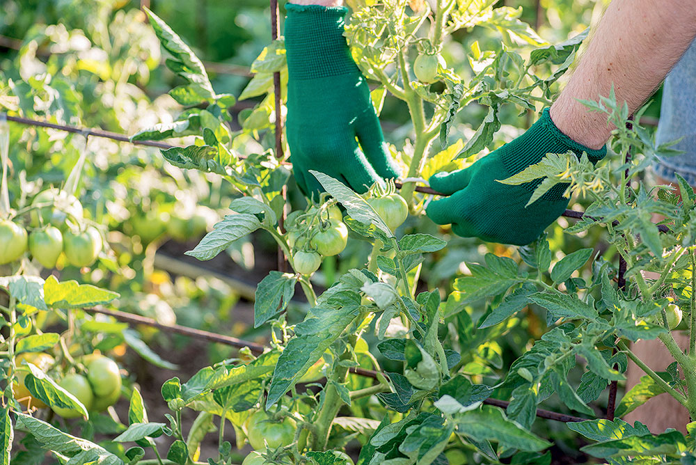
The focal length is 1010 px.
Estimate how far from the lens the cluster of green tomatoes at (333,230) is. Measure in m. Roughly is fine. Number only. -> 0.94
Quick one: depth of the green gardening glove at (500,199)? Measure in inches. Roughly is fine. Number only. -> 38
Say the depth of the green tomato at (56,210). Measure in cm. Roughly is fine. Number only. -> 118
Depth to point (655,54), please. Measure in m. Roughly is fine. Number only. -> 0.87
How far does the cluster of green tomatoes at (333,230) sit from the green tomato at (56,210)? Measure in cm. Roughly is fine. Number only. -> 41
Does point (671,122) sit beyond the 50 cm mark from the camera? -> yes
